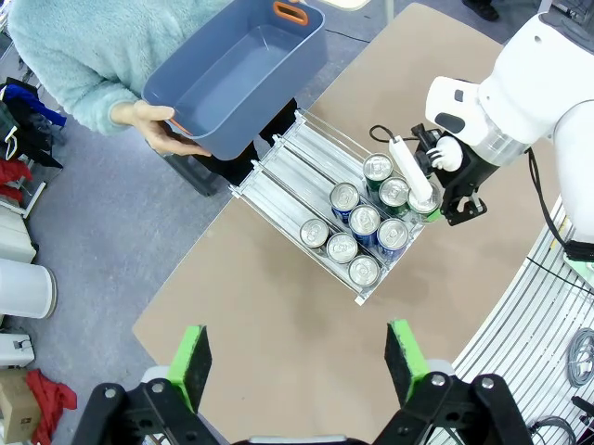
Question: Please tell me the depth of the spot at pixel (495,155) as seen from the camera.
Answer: Approx. 31.2 centimetres

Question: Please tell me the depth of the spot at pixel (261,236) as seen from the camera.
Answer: Approx. 72.0 centimetres

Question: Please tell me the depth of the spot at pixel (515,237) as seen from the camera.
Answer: Approx. 59.2 centimetres

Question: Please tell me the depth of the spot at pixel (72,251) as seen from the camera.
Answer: Approx. 196.2 centimetres

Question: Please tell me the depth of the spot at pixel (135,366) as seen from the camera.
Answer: Approx. 166.7 centimetres

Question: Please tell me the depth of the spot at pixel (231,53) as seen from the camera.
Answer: Approx. 57.8 centimetres

